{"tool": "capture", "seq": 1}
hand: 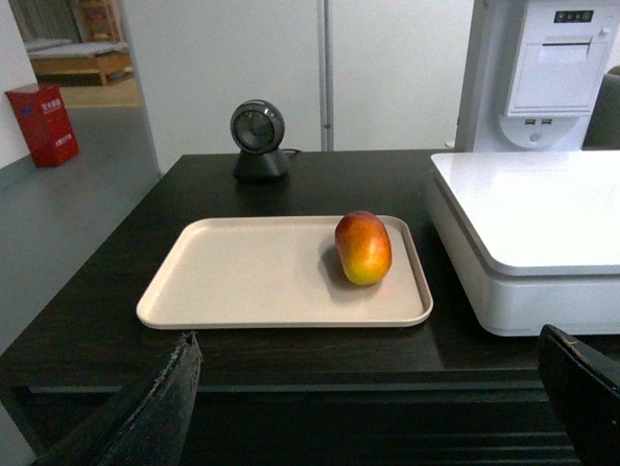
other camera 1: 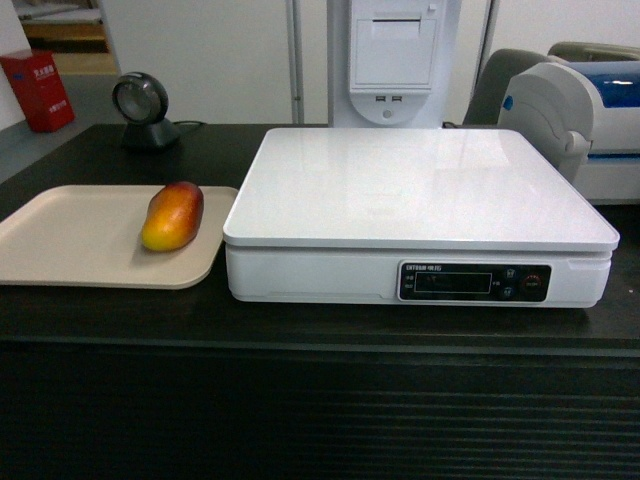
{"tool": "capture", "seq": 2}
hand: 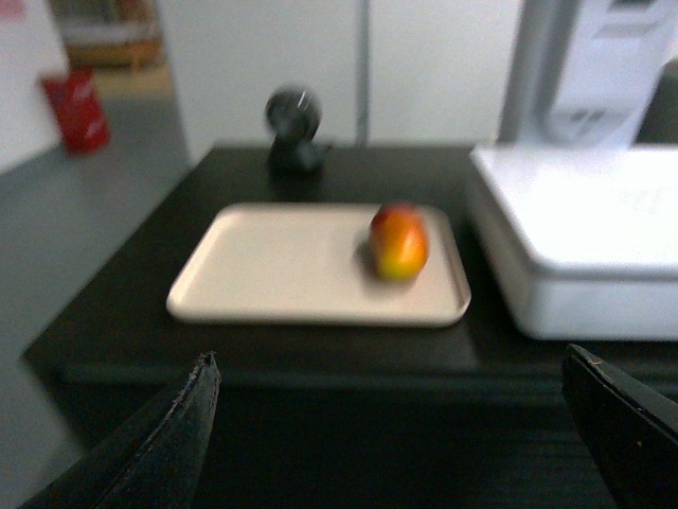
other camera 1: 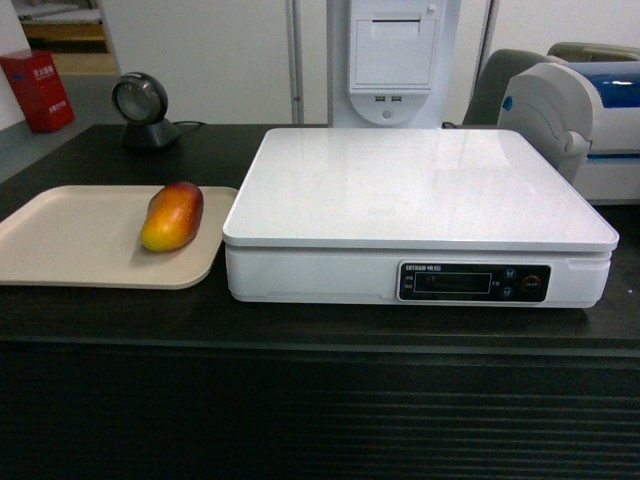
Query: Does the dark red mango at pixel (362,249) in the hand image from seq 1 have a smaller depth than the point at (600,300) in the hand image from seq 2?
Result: No.
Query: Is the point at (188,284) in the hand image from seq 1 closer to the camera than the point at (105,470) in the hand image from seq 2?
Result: No.
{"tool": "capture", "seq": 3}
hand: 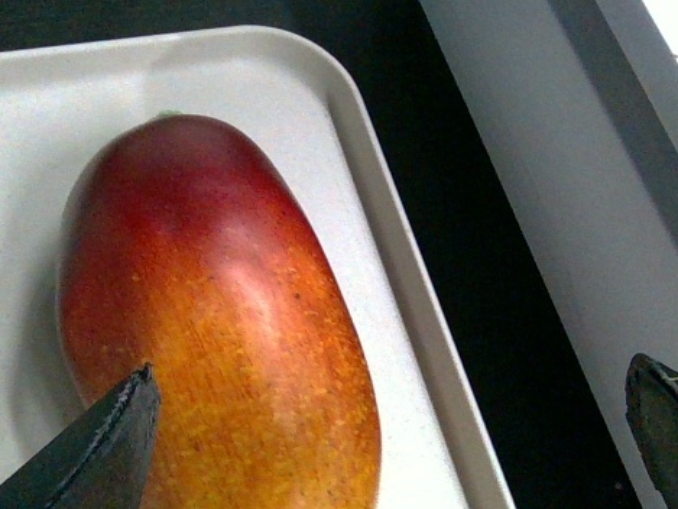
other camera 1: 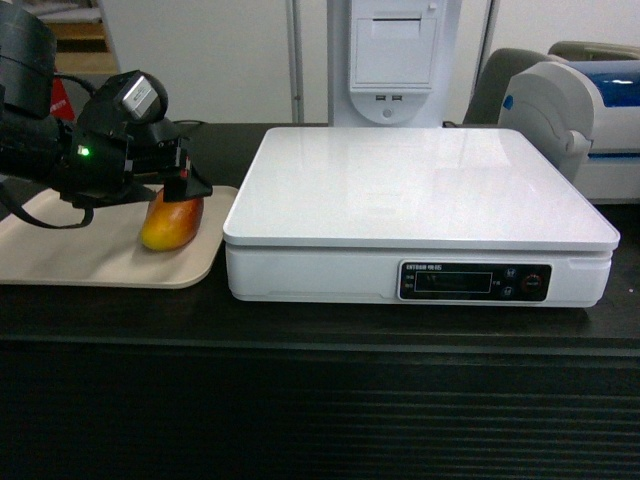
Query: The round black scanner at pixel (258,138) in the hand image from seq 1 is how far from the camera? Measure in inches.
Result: Approx. 28.6in.
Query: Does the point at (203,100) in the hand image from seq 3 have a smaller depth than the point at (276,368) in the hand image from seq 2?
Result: Yes.
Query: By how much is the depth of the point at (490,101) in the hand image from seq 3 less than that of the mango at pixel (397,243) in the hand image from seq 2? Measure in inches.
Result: 10.6in.
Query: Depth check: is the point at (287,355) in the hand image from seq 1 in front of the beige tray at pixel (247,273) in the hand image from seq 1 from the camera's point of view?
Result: Yes.
